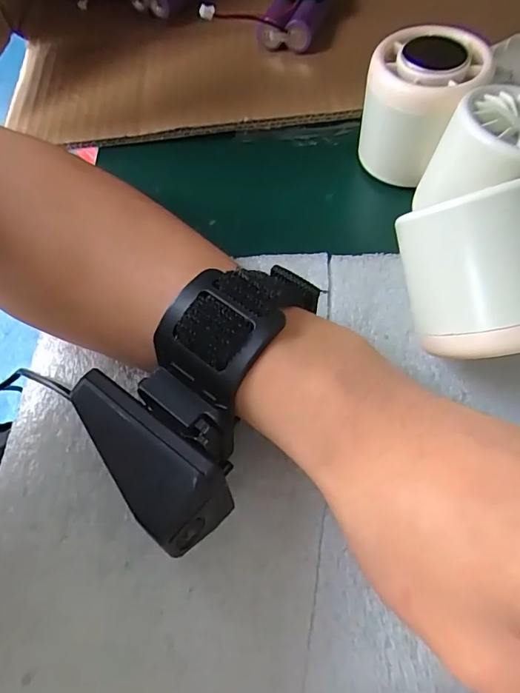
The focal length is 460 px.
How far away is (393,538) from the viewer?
0.12m

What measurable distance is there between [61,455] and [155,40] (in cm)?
26.9

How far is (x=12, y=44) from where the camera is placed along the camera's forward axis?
322 mm

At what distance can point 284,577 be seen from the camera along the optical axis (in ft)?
0.54

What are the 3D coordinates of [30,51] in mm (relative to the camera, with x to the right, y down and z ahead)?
(-160, -205, 318)

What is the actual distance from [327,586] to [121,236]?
15.0 cm

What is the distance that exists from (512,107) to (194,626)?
0.785 ft

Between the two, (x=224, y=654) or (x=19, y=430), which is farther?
(x=19, y=430)

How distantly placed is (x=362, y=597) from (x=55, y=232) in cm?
17.5

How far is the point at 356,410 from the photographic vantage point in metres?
0.13

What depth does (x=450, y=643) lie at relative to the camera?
0.359 ft

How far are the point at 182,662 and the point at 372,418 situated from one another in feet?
0.35

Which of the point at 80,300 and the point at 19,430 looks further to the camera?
the point at 19,430

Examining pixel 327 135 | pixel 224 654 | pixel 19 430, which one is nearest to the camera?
pixel 224 654

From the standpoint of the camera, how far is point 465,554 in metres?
0.10

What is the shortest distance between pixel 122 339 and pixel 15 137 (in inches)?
4.47

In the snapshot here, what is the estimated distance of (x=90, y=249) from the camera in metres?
0.17

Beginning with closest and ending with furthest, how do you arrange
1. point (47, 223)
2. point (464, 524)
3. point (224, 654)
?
1. point (464, 524)
2. point (224, 654)
3. point (47, 223)

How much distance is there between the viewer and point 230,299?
0.478ft

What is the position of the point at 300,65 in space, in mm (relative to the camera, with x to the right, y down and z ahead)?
(25, -175, 285)

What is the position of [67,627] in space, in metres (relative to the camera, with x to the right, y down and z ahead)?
(-0.069, 0.100, 0.162)

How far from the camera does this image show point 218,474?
0.472 feet

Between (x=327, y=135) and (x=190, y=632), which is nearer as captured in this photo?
(x=190, y=632)
